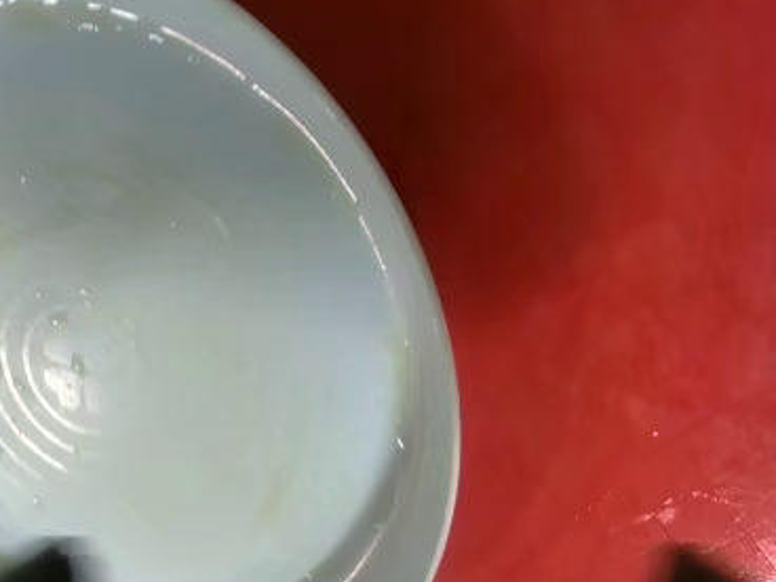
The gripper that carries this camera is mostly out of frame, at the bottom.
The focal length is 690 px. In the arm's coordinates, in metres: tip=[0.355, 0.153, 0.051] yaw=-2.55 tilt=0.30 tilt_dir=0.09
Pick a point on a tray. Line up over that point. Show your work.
Tray: pixel (709, 264)
Going straight down, the gripper lands at: (431, 422)
Error right in the picture ≈ 0.049 m
Error up in the picture ≈ 0.036 m
Picture right, in the arm's axes = (cos(yaw), sin(yaw)) = (cos(-2.55), sin(-2.55)) = (-0.830, -0.558)
Picture up, in the arm's axes = (-sin(yaw), cos(yaw)) = (0.558, -0.830)
Move = error right × picture right + error up × picture up = 0.049 × (-0.830, -0.558) + 0.036 × (0.558, -0.830) = (-0.021, -0.057) m
Goal = tip + move = (0.355, 0.153) + (-0.021, -0.057) = (0.334, 0.096) m
Length of the move = √((-0.021)² + (-0.057)²) = 0.061 m
Lined up already (within 0.02 m)? 0.061 ≥ 0.02, so no
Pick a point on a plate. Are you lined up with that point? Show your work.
Plate: pixel (121, 306)
Going straight down, the gripper lands at: (431, 422)
Error right in the picture ≈ -0.071 m
Error up in the picture ≈ 0.020 m
Picture right, in the arm's axes = (cos(yaw), sin(yaw)) = (cos(-2.55), sin(-2.55)) = (-0.830, -0.558)
Picture up, in the arm's axes = (-sin(yaw), cos(yaw)) = (0.558, -0.830)
Move = error right × picture right + error up × picture up = -0.071 × (-0.830, -0.558) + 0.020 × (0.558, -0.830) = (0.070, 0.023) m
Goal = tip + move = (0.355, 0.153) + (0.070, 0.023) = (0.425, 0.176) m
Length of the move = √(0.070² + 0.023²) = 0.074 m
Lined up (within 0.02 m)? 0.074 ≥ 0.02, so no
